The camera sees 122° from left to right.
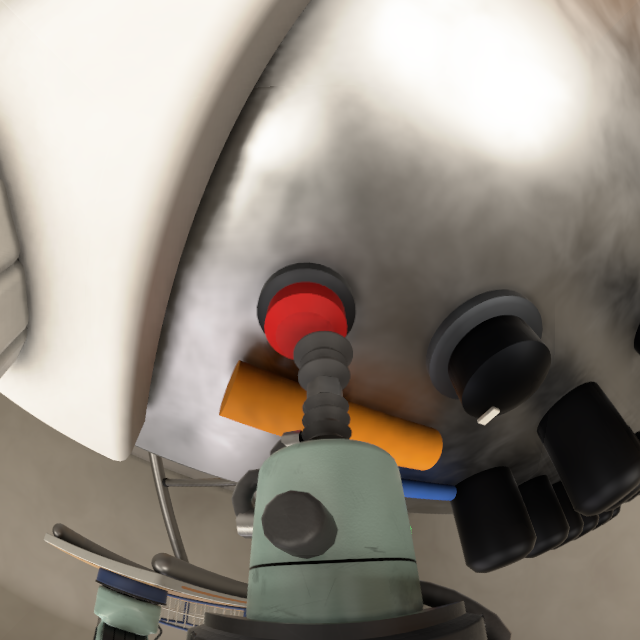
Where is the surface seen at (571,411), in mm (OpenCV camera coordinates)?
(241, 88, 207)

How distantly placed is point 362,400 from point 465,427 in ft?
0.360

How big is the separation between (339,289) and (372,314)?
1.20 inches

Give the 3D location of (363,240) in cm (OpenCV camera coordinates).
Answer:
(2.1, -3.9, 14.2)

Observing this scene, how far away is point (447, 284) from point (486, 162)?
70 mm

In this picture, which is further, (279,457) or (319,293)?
(319,293)

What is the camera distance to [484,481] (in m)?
0.278

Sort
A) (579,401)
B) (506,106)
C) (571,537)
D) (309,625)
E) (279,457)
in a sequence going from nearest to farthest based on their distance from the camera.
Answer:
(309,625)
(279,457)
(506,106)
(579,401)
(571,537)

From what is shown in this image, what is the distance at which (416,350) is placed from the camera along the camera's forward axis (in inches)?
7.14

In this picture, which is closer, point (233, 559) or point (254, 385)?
point (254, 385)

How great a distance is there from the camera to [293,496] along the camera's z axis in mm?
46

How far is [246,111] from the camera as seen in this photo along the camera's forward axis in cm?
10.7

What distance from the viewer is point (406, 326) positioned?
0.171 m

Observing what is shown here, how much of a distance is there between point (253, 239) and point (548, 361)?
0.181 m

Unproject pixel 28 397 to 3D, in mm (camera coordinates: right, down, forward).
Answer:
(-201, 53, 132)

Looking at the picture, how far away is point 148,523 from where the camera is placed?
149.6 cm

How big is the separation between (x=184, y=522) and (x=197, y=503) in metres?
0.196

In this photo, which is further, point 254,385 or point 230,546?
point 230,546

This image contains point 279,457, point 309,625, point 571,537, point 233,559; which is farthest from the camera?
point 233,559

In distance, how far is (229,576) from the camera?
1.477m

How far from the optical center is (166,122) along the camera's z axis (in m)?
0.065

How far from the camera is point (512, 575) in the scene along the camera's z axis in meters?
1.226

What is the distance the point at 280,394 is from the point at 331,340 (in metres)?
0.066
